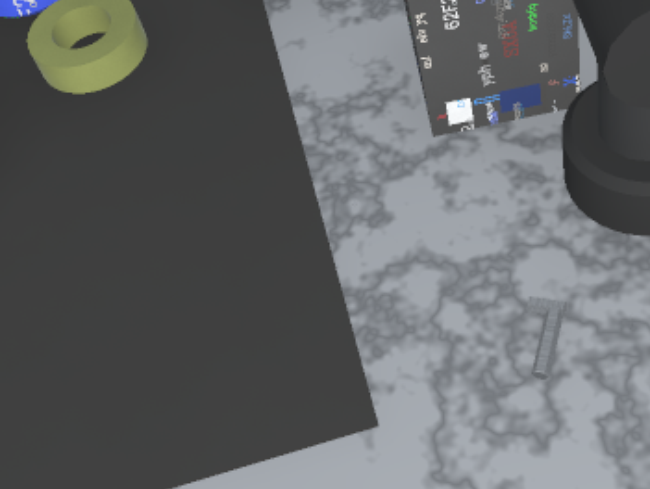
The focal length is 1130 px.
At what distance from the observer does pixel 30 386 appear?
0.485 metres

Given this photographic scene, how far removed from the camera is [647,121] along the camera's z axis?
1.408 feet

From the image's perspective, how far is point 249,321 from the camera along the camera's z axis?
0.482m

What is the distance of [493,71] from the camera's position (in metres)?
0.493

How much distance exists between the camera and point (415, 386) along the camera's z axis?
44.9 centimetres
